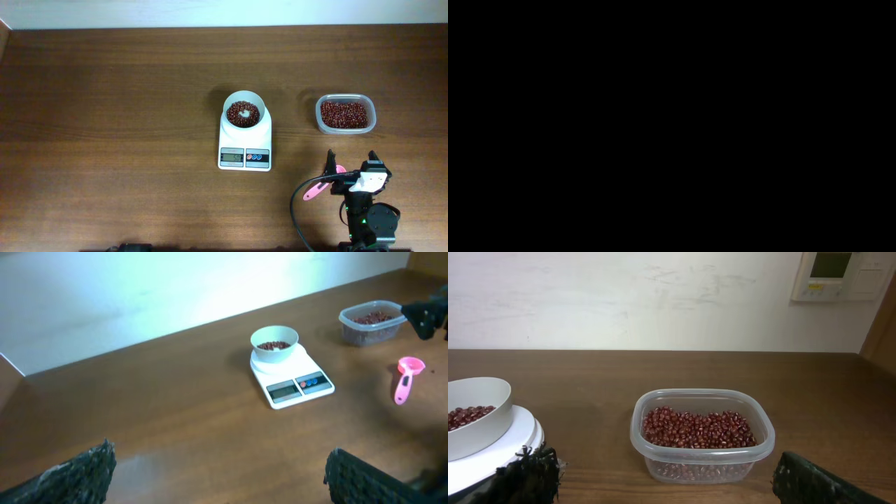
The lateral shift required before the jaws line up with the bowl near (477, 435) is 209 millimeters to the left.
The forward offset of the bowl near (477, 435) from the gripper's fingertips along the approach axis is 122 millimeters.
